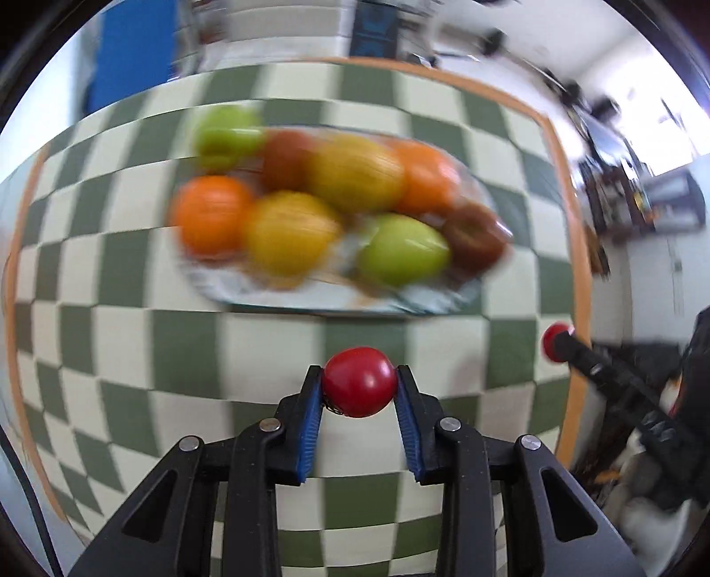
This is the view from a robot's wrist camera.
[request] What width must the gripper clear to close on the dark red fruit at x=358, y=377? [centimeters] Format: JSON
[reply] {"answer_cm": 3.1}
[request] Which one's further back, the checkered cloth or the dark red fruit at x=358, y=377? Format: JSON
[reply] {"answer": "checkered cloth"}
[request] How much distance separates the camera from the orange at x=211, y=211? [centimeters] Format: JSON
[reply] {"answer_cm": 15.5}
